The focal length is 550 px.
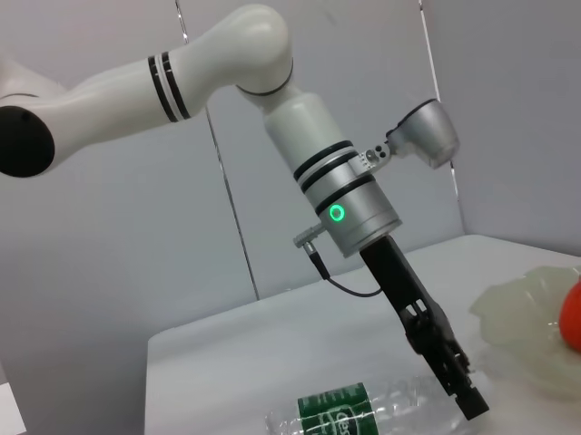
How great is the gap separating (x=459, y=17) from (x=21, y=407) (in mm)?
933

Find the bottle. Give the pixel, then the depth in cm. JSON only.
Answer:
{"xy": [363, 410], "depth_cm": 44.3}

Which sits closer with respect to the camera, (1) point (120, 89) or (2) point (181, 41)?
(1) point (120, 89)

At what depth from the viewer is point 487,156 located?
0.913 m

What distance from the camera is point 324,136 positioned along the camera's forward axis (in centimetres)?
45.8

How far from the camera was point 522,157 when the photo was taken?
2.732ft

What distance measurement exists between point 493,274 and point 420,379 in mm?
304

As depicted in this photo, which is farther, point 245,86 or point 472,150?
point 472,150

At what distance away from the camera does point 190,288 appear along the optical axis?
3.049 ft

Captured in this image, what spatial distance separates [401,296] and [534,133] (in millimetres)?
470

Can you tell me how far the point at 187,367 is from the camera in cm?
73.6

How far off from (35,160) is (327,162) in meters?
0.232

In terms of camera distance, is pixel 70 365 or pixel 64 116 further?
pixel 70 365

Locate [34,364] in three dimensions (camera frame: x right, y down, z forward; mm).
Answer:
(-418, 234, 887)

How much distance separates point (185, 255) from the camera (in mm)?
921

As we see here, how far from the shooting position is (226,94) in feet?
2.948

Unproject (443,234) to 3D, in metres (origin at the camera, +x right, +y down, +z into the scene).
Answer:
(0.272, 0.029, 1.020)

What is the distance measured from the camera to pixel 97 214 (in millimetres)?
880
